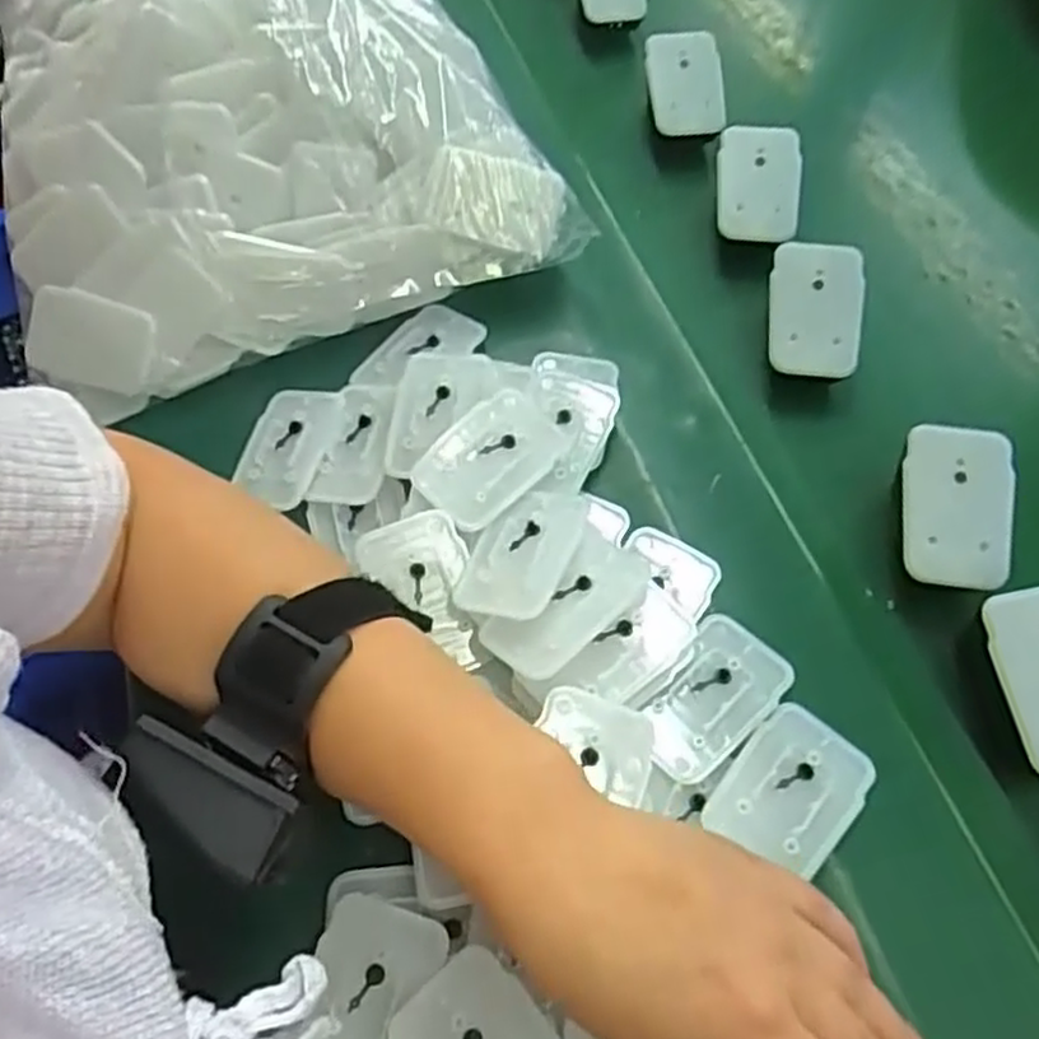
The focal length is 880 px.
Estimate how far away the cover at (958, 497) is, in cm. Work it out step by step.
Edges: (958, 427), (958, 588)
Real span ≈ 6.8 cm
Apparent span = 588 - 427 = 161 px
Distance = focal length * real span / apparent span = 880 * 6.8 / 161 = 37.2 cm
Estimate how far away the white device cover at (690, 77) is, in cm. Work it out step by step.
Edges: (685, 32), (685, 137)
Real span ≈ 6.2 cm
Apparent span = 137 - 32 = 105 px
Distance = focal length * real span / apparent span = 880 * 6.2 / 105 = 52.0 cm
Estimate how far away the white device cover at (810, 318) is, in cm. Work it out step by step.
Edges: (816, 243), (816, 378)
Real span ≈ 6.6 cm
Apparent span = 378 - 243 = 135 px
Distance = focal length * real span / apparent span = 880 * 6.6 / 135 = 43.0 cm
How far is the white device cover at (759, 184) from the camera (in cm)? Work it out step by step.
Edges: (759, 127), (759, 243)
Real span ≈ 6.3 cm
Apparent span = 243 - 127 = 116 px
Distance = focal length * real span / apparent span = 880 * 6.3 / 116 = 47.8 cm
